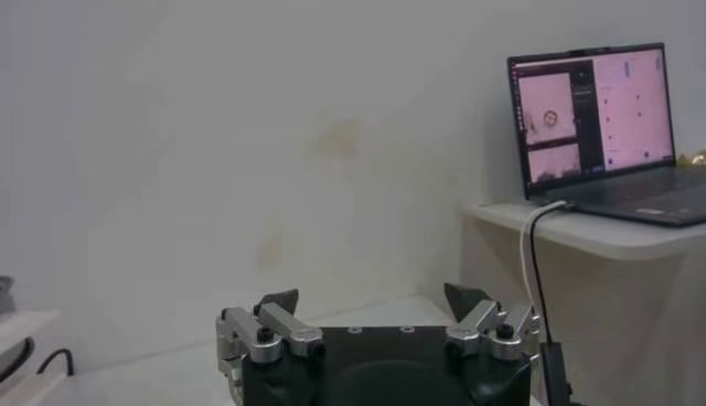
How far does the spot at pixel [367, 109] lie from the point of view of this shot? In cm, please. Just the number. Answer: 68.1
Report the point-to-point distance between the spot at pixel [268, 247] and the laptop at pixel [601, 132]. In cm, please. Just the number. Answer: 67.2
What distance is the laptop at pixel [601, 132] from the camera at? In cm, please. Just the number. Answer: 69.5
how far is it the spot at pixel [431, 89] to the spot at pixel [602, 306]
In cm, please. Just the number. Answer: 62.6
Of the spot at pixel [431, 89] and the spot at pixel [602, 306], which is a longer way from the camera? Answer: spot at pixel [602, 306]
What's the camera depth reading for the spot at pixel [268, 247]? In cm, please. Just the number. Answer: 66.7
